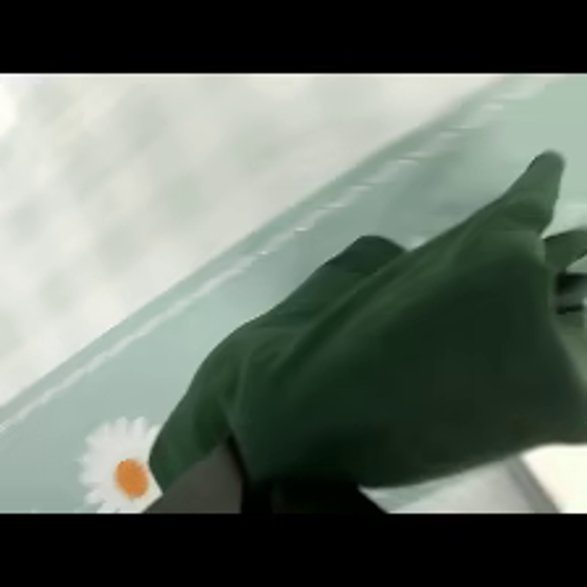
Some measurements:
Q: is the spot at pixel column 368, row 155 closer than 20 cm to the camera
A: No
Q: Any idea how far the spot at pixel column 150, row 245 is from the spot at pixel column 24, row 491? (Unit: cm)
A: Around 30.3 cm
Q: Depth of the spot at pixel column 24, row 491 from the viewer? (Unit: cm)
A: Around 64.4 cm
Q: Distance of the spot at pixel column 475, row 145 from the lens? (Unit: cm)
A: Around 45.9 cm
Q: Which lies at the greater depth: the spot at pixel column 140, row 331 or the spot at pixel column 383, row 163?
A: The spot at pixel column 140, row 331
